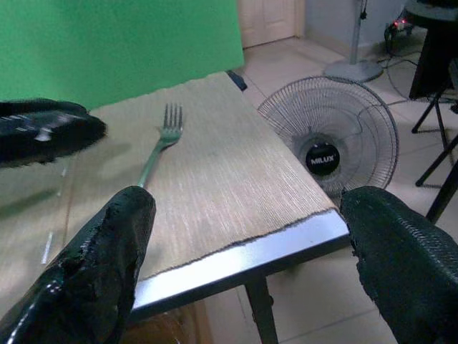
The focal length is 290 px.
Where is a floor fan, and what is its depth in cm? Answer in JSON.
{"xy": [325, 137], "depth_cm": 76.4}
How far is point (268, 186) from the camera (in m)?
0.240
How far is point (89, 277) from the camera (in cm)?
6.2
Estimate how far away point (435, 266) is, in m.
0.062
